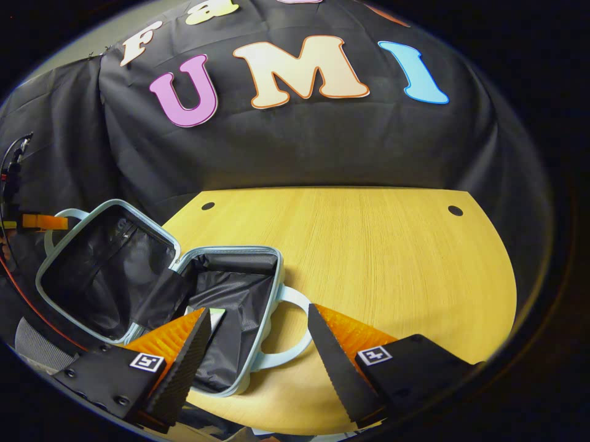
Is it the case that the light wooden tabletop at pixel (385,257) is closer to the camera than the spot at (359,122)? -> Yes.
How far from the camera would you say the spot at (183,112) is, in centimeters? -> 54.2 cm, roughly.
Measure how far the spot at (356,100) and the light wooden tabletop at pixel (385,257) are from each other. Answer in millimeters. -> roughly 517 mm
